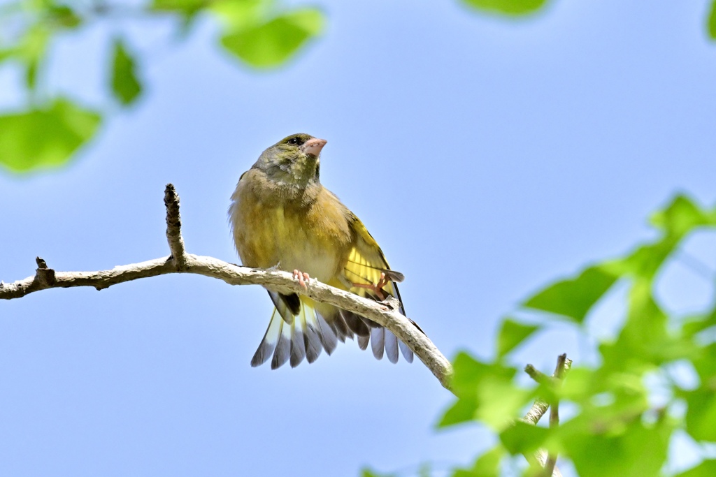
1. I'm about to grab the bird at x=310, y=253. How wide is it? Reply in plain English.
Best guess: 0.061 meters.
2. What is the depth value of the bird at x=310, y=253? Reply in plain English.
Looks like 0.542 meters.
